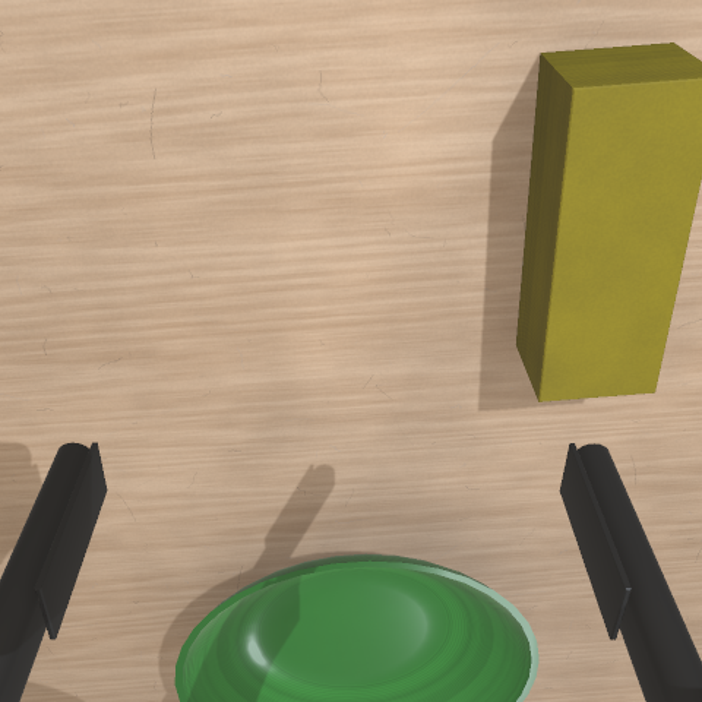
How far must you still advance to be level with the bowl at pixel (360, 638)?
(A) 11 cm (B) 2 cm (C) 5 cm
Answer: (A)
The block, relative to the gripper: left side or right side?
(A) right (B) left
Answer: (A)
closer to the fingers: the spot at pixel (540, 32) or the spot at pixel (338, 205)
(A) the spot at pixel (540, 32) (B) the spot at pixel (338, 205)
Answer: (B)
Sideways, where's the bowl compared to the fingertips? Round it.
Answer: Right by 1 cm.
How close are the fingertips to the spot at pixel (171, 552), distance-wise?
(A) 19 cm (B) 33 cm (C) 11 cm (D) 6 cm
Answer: (A)
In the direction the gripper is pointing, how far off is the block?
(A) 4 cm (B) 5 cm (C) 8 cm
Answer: (C)
